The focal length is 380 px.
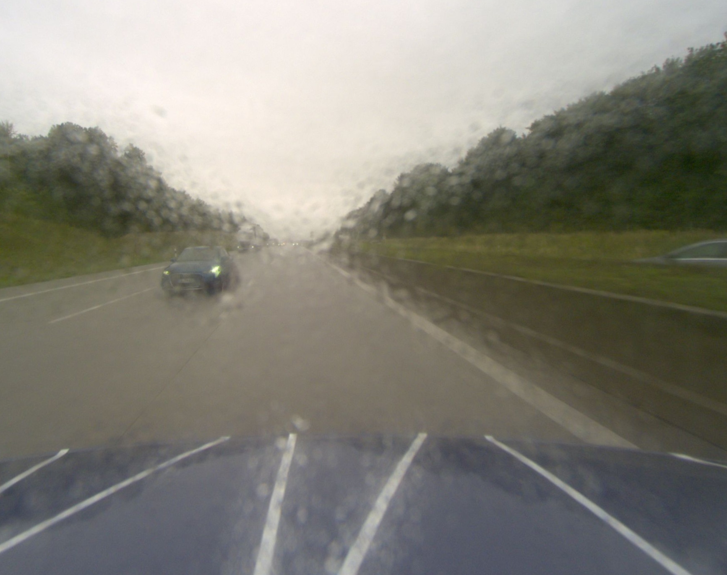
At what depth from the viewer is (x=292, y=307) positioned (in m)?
9.27

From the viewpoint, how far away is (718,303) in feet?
16.5

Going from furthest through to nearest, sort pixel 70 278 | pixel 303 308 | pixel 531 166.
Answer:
pixel 531 166 → pixel 70 278 → pixel 303 308

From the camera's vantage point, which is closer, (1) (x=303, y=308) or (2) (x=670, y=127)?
(1) (x=303, y=308)

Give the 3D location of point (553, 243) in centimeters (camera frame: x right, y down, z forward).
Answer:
(1921, -498, 4441)

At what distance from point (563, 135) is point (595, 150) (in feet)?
30.5

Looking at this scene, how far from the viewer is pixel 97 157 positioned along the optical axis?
171ft

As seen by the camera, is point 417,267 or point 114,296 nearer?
point 417,267

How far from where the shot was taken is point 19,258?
2002 cm

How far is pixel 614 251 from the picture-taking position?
3487 centimetres

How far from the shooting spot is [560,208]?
62.1 meters

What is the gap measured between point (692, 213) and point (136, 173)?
3232 inches

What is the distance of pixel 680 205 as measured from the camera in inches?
1738

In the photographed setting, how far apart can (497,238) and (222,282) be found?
50523 mm

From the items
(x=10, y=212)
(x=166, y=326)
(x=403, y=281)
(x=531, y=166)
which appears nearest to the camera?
(x=166, y=326)

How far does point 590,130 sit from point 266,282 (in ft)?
197

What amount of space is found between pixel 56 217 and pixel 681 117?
225ft

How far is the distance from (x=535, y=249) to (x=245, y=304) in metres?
41.2

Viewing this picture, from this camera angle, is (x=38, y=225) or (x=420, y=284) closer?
(x=420, y=284)

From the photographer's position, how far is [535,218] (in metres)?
66.8

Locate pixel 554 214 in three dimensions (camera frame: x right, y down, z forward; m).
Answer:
(29.68, -12.27, 67.79)

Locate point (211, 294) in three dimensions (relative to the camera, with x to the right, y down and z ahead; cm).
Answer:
(-499, 22, 1168)

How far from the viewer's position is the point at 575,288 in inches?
234
